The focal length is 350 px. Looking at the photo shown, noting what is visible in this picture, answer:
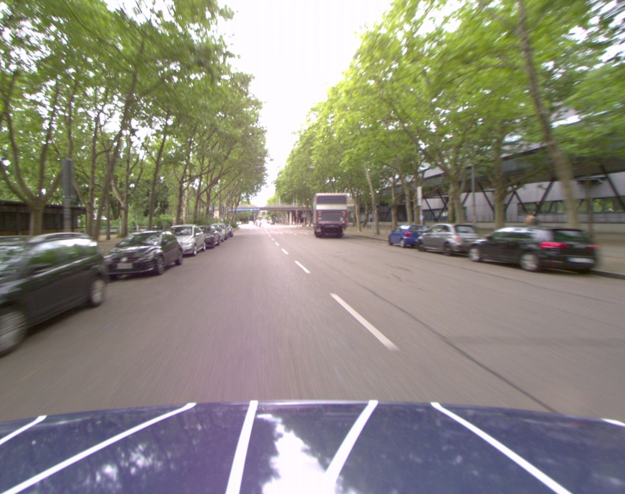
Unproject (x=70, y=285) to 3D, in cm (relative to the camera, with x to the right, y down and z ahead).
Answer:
(-421, 68, 555)

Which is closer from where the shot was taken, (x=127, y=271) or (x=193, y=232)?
(x=127, y=271)

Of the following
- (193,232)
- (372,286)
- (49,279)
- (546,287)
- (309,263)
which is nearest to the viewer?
(49,279)

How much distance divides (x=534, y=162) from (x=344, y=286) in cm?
2684

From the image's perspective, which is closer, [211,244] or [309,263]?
[309,263]

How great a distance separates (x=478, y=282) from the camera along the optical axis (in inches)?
397

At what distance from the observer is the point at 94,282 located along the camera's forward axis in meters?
6.74

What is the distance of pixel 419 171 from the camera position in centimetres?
4383

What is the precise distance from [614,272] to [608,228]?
20.9 metres

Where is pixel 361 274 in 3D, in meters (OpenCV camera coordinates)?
(1.32, 0.79, 10.85)

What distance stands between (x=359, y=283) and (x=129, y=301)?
569 cm

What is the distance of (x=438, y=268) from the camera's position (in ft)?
42.1

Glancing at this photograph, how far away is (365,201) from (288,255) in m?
51.1

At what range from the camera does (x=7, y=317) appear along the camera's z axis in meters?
4.20

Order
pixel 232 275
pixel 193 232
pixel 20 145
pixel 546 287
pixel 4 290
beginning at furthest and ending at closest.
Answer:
pixel 20 145, pixel 193 232, pixel 232 275, pixel 546 287, pixel 4 290

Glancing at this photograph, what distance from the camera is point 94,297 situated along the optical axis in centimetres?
651

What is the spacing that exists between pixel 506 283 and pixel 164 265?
9850mm

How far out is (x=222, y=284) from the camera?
9.32 metres

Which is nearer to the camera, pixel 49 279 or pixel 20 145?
pixel 49 279

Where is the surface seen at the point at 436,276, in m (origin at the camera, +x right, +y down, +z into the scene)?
(3.44, 0.80, 11.06)

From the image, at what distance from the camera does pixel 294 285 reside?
9.11m

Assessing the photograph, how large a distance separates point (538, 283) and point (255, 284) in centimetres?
732

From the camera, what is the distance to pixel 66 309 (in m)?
5.37
